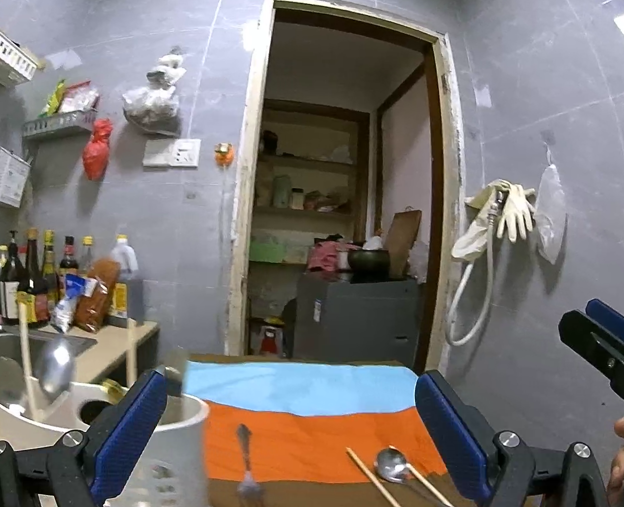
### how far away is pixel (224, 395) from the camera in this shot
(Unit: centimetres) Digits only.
41.4

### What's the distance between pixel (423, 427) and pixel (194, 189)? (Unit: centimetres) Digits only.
80.7

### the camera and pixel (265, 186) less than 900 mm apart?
No.

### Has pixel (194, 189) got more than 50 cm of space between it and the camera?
Yes.

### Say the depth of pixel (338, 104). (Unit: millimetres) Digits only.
2171

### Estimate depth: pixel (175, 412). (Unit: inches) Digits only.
7.7

